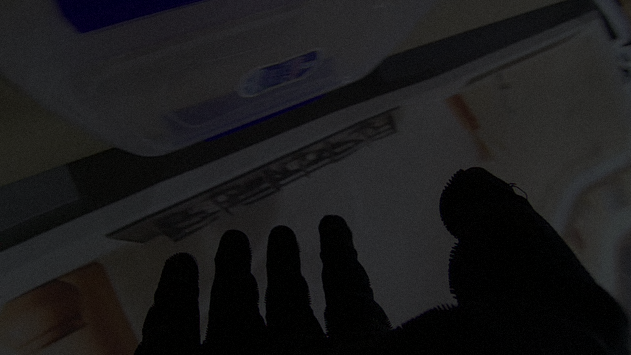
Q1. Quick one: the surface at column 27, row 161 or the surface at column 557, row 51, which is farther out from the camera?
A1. surface at column 557, row 51

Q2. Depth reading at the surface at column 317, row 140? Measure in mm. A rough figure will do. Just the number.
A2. 421

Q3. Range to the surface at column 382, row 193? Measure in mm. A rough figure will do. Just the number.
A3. 435

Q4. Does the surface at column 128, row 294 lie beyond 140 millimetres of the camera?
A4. yes

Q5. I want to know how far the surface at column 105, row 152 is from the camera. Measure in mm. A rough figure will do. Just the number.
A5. 331

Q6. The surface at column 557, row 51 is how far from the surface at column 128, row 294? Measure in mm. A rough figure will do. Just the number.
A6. 982

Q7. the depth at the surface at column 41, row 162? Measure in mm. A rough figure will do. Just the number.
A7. 288

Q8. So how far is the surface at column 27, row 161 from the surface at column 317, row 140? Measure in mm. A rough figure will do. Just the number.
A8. 342

